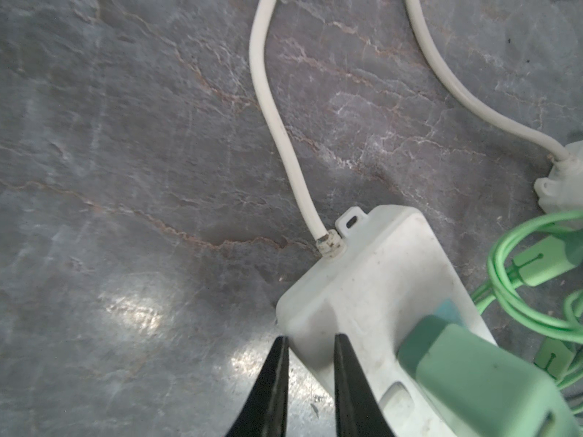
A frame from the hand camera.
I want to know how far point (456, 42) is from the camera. 13.8 cm
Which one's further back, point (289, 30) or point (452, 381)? point (289, 30)
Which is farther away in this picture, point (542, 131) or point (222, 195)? point (542, 131)
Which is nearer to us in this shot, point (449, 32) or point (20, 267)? point (20, 267)
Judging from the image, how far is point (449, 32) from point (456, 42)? 0.7 cm
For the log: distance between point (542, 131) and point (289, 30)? 18.7 cm
